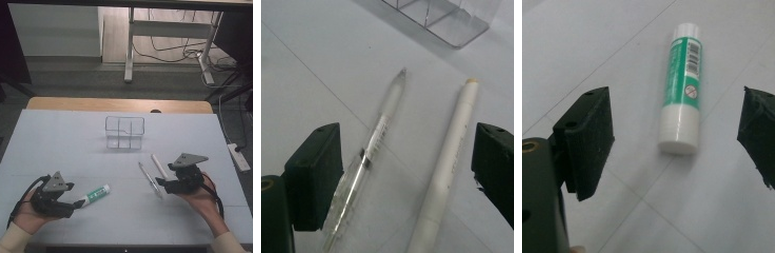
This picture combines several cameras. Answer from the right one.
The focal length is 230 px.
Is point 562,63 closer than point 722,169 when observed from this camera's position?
No

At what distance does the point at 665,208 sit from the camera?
0.14 metres

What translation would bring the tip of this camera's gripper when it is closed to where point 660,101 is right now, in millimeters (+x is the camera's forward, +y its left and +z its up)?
(67, 1, 14)

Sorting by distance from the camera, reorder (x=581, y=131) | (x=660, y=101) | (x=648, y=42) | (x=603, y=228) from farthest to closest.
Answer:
(x=648, y=42), (x=660, y=101), (x=603, y=228), (x=581, y=131)

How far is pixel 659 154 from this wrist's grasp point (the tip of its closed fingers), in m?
0.06

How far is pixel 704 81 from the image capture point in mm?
179

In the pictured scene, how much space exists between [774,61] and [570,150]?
180 mm

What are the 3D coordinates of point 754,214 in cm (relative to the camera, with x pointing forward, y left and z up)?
(14.0, -6.7, -5.5)

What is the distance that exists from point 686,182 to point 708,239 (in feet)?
0.12

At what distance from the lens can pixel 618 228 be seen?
14.0 cm

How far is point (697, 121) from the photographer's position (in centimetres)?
14.5

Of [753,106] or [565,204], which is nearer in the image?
[753,106]

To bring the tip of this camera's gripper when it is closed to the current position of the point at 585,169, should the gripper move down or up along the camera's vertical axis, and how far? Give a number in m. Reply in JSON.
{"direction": "down", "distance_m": 0.020}

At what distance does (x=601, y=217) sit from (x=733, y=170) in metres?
0.09

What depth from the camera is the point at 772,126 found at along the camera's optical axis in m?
0.08

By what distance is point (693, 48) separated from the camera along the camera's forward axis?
0.531 ft

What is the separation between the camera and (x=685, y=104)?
0.14 metres

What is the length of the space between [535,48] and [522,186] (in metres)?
0.17

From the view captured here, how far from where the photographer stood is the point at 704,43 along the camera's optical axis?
193mm

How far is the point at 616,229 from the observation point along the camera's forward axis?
14.0 cm

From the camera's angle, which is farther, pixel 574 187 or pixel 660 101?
pixel 660 101

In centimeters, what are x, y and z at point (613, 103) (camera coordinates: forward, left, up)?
(17.4, 2.6, 1.7)

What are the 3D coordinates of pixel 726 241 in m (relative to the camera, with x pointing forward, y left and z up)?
(0.135, -0.047, -0.069)

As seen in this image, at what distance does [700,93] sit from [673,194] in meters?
0.08

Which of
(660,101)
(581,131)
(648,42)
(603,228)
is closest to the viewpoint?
(581,131)

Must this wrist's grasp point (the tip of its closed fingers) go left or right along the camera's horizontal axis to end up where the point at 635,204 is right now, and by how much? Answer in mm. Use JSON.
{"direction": "left", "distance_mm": 19}

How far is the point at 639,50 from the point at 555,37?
7.4 centimetres
